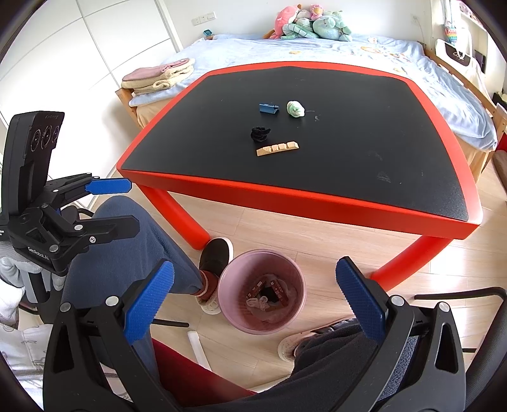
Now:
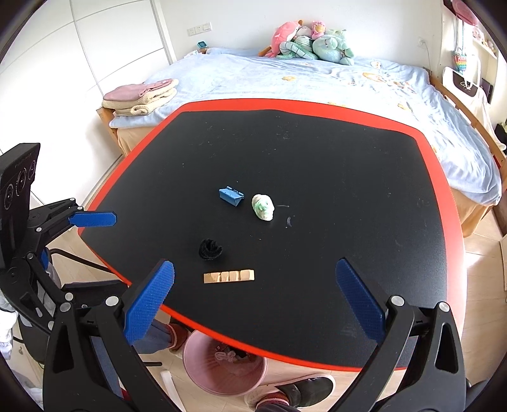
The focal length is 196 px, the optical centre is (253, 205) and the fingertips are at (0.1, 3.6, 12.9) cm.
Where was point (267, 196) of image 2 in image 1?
[298, 102]
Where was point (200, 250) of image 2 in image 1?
[252, 133]
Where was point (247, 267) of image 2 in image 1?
[292, 140]
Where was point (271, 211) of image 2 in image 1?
[303, 111]
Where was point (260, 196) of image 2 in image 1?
[293, 101]
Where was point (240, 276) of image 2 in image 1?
[287, 146]
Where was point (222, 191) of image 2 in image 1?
[261, 106]
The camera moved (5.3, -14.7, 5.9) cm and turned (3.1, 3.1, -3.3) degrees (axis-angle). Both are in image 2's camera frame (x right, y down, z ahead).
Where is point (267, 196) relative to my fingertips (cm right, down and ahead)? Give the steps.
Same point in image 1: (298, 102)
Lens distortion: too large to triangulate
Depth by eye ≈ 25.6 cm
Right of the camera = (x - centre x) * depth / focal length = (267 - 253) * 25.6 / 196 = 1.8 cm
Down from the camera = (y - centre y) * depth / focal length = (196 - 205) * 25.6 / 196 = -1.2 cm
From the fingertips = (right, down, depth) - fingertips = (1.8, -1.2, 25.6) - (0.1, 3.6, 12.9) = (1.7, -4.8, 12.7) cm
Between the fingers? no
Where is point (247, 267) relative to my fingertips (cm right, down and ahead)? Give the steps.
Same point in image 1: (292, 140)
Lens distortion: small
Without the rotation = (292, 140) rotated by (-3.1, -3.1, 3.3) degrees = (284, 154)
Disparity in y = 154 - 267 = -113 px
Pixels from centre = 154 - 205 = -51 px
Depth = (focal length * move down - pixels from centre * move ahead) / disparity = (196 * (-14.7) - (-51) * 5.9) / (-113) = (-2881.2 - (-300.9)) / (-113) = -2580.3 / (-113) = 22.8 cm
Right of the camera ≈ -0.7 cm
Down from the camera ≈ 7.5 cm
From the fingertips = (right, down, depth) - fingertips = (-0.7, 7.5, 22.8) - (0.1, 3.6, 12.9) = (-0.8, 3.9, 9.9) cm
Between the fingers? no
